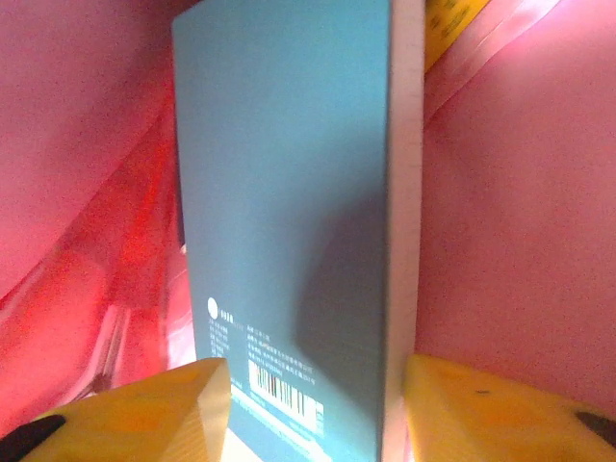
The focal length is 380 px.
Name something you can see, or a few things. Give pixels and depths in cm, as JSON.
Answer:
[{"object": "teal book", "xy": [290, 192], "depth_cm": 9.7}]

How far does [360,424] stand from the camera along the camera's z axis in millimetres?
91

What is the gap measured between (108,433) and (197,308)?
0.275ft

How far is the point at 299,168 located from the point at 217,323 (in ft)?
0.228

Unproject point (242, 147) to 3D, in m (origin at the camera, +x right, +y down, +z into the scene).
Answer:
(-0.019, -0.025, 0.109)

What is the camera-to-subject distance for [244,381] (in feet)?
0.415

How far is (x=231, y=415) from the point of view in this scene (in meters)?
0.136

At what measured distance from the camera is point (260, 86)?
10.0 cm

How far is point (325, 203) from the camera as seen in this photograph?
8.9cm

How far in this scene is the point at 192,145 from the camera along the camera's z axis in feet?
0.425

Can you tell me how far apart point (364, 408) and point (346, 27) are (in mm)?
85

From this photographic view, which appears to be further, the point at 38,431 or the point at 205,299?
the point at 205,299

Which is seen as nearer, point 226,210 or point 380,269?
point 380,269

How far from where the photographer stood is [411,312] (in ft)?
0.288

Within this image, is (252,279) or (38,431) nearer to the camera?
(38,431)

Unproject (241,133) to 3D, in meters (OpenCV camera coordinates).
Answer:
(-0.019, -0.029, 0.108)

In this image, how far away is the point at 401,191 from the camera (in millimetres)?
79

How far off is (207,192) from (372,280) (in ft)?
0.225
